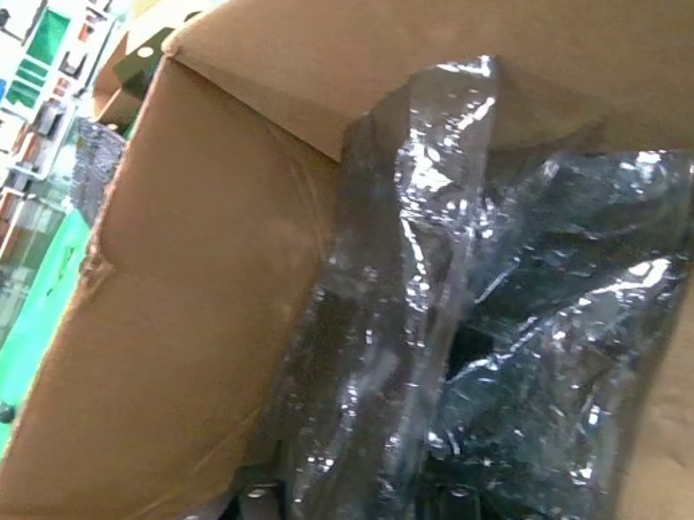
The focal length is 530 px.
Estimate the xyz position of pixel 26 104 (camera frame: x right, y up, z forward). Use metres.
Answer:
(-3.839, 1.856, 6.132)

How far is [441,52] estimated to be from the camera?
0.592 ft

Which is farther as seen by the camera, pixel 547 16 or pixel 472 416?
pixel 472 416

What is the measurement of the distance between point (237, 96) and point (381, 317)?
0.457ft

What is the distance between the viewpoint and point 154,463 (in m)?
0.262

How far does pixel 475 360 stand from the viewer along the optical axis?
0.221 meters

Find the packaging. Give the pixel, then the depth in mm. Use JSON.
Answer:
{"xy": [468, 334], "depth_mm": 230}

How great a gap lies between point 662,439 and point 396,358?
0.098m

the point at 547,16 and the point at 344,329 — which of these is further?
the point at 344,329

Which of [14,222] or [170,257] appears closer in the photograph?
[170,257]

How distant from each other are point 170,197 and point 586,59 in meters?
0.186

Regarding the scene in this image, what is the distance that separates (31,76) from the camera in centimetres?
611.3

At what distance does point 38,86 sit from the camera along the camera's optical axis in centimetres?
616.3

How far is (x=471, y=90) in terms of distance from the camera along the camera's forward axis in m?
0.178

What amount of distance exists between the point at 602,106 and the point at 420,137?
0.201 feet

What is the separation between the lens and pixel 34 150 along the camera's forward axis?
6250mm

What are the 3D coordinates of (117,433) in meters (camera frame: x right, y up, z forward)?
(-0.111, -0.084, 0.248)

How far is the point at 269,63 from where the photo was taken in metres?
0.228
